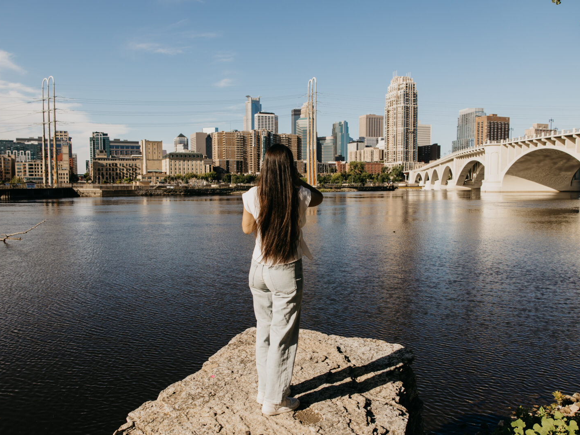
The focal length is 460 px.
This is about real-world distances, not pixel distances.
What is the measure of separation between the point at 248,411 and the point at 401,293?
5.69 meters

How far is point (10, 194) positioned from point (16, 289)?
6586cm

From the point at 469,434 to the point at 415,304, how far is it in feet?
13.1

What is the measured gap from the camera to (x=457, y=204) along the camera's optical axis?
1767 inches

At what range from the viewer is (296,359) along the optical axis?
4.47 meters

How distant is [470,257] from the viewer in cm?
1280

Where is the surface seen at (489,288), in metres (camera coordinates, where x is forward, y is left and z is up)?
(9.02, -3.93, -1.41)

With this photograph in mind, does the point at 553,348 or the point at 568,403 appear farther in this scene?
the point at 553,348

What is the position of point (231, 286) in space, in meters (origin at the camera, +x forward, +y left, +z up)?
(9.21, 1.18, -1.40)

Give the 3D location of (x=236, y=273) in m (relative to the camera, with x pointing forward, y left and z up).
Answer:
(10.61, 1.25, -1.31)

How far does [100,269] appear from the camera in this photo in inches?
442

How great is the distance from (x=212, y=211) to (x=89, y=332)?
30.2 m

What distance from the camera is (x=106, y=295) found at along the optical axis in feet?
28.1

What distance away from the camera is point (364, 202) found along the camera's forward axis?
173 ft

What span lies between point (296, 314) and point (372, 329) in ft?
10.8

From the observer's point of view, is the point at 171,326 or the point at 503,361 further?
the point at 171,326

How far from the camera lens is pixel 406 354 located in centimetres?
451

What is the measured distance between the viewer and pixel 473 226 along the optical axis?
2202 cm

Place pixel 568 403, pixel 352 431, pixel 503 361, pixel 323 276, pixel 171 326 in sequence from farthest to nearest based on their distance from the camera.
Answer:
pixel 323 276
pixel 171 326
pixel 503 361
pixel 568 403
pixel 352 431

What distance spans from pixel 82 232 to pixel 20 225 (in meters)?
5.78

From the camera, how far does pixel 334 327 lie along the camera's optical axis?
21.4 feet

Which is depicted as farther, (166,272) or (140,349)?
(166,272)

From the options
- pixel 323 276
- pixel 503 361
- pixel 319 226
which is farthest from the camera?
pixel 319 226
